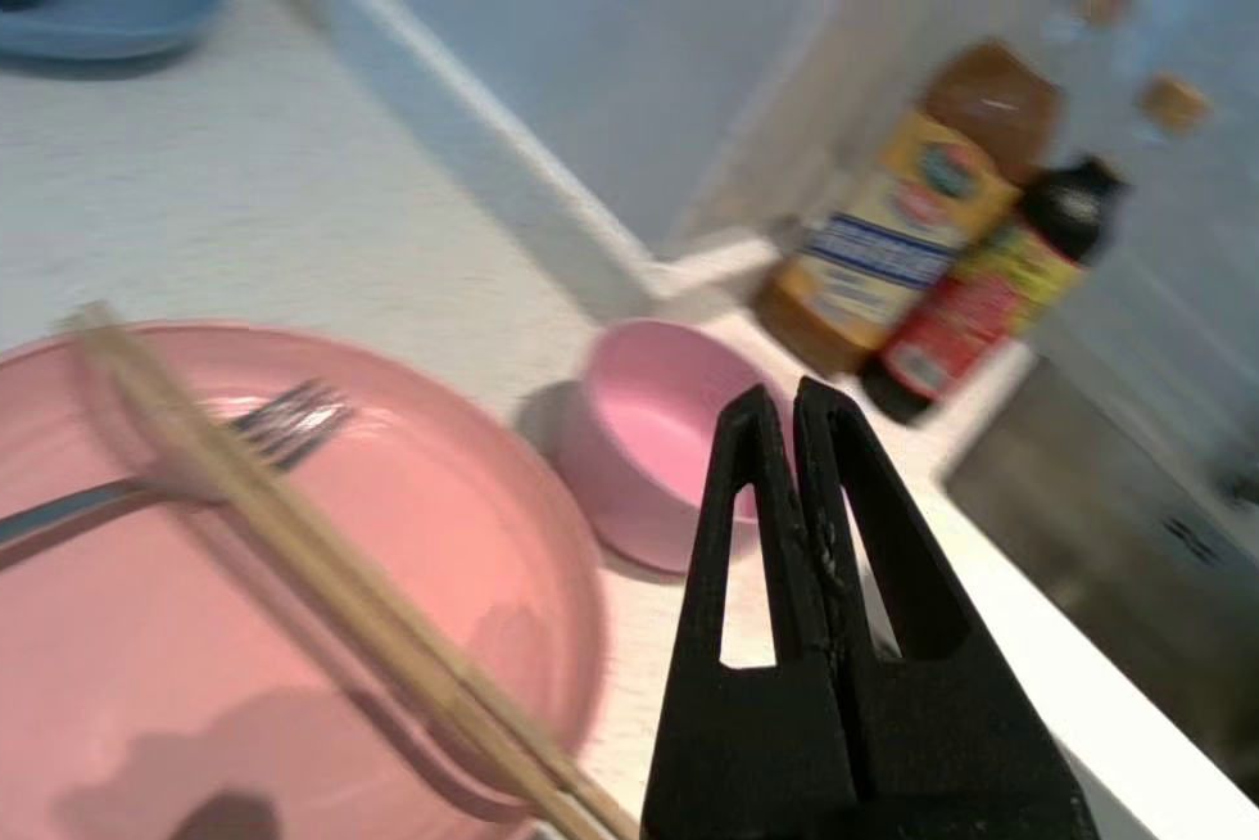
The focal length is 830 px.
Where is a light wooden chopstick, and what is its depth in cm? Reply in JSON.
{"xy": [470, 710], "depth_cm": 24.8}
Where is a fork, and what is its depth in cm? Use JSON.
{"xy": [288, 425], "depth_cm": 28.5}
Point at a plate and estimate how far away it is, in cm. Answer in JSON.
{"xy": [145, 691], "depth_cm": 21.7}
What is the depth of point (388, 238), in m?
0.399
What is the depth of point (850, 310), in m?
0.500
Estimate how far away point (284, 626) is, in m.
0.248
